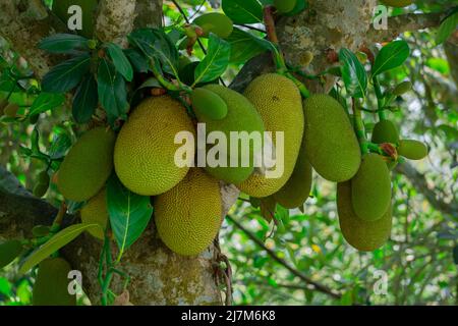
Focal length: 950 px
Q1. The green leaf @ [126, 213]: how wide, in centimetres? Reply in plain English.
A1. To grasp the green leaf @ [126, 213], the gripper must open about 9 centimetres.

Q2. I'd like the distance from the camera to the green leaf @ [126, 213]. Use centimetres. Reply in plain English.
A2. The estimated depth of the green leaf @ [126, 213] from the camera is 196 centimetres.

